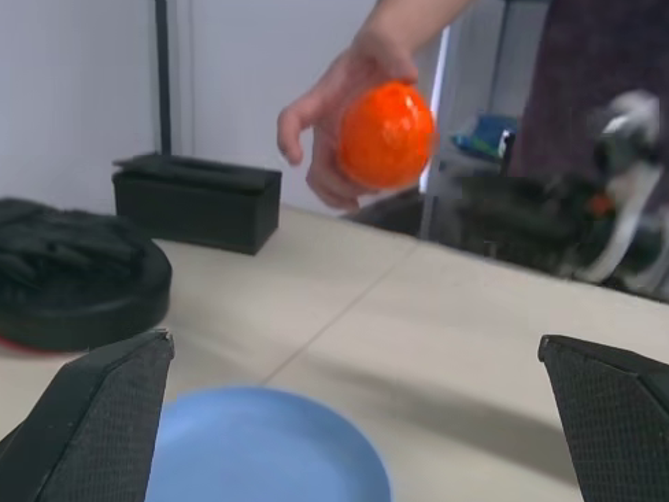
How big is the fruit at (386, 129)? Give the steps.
Actual size ≈ 6.9 cm
Edge pixels: (386, 84), (386, 188)
Size in the image = 188 - 84 = 104 px
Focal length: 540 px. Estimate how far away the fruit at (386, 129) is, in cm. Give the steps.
Distance = focal length × actual size / size in the image = 540 × 6.9 / 104 = 35.8 cm
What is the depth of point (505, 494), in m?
0.37
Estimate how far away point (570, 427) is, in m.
0.09
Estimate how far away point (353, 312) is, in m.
0.59
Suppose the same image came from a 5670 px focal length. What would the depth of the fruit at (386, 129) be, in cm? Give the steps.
Distance = focal length × actual size / size in the image = 5670 × 6.9 / 104 = 376.2 cm
